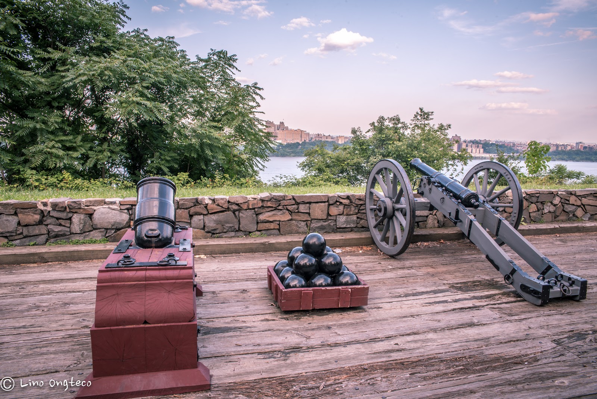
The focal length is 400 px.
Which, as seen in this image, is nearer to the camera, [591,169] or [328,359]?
[328,359]

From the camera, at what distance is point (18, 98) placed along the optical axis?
305 inches

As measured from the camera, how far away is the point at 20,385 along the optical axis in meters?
2.30

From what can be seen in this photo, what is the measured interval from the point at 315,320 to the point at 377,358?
72 centimetres

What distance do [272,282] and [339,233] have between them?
7.26 feet

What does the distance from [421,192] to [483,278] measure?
1336mm

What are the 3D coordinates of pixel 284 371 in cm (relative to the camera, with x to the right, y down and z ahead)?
(-9, 108, 250)

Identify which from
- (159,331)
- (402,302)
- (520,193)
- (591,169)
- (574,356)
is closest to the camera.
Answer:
(159,331)

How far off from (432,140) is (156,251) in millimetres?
12359

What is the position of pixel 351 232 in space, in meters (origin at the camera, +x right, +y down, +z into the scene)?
(0.78, 0.48, 5.82)

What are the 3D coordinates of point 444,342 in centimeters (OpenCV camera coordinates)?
(107, 105, 289)

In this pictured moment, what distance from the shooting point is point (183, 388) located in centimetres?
228

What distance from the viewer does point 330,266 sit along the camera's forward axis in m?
3.52

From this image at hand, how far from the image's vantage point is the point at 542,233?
654 cm

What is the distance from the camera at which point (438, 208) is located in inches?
190

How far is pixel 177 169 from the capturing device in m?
8.90

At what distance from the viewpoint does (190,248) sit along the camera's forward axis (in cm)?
274

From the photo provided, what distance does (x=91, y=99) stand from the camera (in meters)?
8.60

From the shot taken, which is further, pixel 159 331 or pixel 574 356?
pixel 574 356

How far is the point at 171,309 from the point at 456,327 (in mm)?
2206

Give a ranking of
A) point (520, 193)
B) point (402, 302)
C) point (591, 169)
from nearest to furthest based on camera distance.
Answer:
point (402, 302) → point (520, 193) → point (591, 169)

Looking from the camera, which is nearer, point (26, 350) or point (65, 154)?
point (26, 350)

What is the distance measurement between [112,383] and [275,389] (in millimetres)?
926
